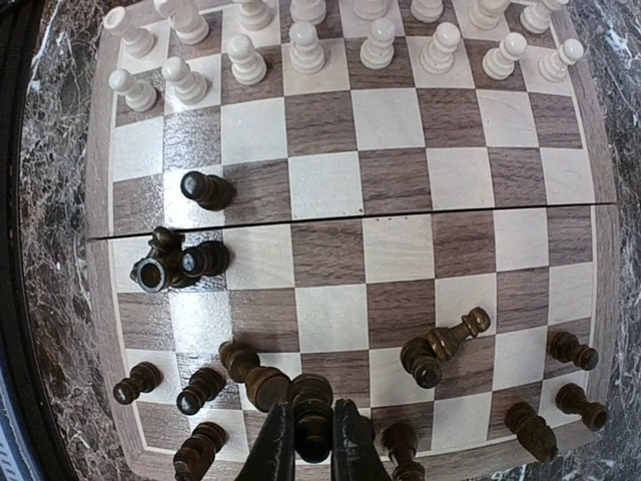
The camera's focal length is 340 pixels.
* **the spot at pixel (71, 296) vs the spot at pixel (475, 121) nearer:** the spot at pixel (475, 121)
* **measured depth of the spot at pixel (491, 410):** 14.1 centimeters
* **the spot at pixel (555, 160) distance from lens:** 13.8 centimeters
